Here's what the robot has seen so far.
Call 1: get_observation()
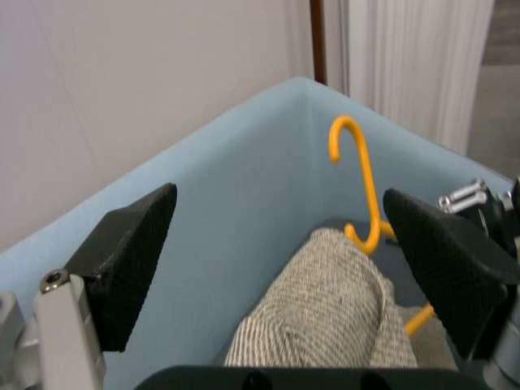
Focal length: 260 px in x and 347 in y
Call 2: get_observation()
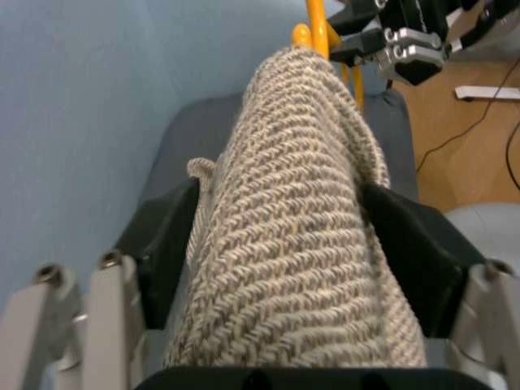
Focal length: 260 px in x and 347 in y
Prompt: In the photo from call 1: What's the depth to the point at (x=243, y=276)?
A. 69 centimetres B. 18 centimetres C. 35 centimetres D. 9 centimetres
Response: A

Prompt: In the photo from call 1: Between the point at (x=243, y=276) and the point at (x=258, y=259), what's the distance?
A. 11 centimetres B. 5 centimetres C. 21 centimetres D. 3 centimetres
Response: B

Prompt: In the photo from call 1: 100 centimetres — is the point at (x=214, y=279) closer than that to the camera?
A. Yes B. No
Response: A

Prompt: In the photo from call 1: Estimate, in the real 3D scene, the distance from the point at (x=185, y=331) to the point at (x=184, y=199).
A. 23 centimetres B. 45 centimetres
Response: A

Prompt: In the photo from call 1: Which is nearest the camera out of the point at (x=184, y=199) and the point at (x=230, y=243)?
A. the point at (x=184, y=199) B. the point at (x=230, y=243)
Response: A

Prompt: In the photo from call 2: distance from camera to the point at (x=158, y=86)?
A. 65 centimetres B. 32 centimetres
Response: A

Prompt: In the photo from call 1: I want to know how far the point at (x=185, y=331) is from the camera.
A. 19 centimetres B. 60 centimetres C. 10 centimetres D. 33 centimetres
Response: B

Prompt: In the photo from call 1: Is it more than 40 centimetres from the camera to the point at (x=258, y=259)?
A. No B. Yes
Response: B

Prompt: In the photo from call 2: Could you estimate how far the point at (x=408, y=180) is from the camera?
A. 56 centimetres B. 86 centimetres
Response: A

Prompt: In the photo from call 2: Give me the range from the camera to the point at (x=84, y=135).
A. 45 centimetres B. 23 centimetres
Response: A

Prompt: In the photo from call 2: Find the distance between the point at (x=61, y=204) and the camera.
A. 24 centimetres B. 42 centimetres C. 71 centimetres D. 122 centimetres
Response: B

